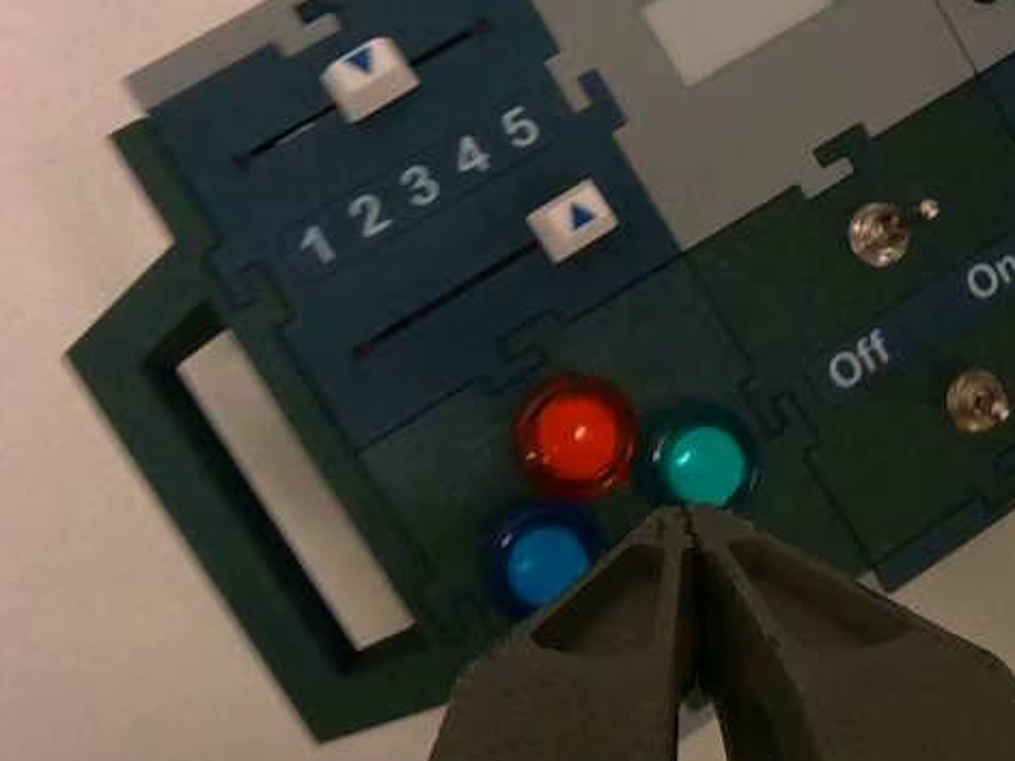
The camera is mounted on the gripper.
A gripper closing on the red button near (574, 427) needs an opening of about 3cm.
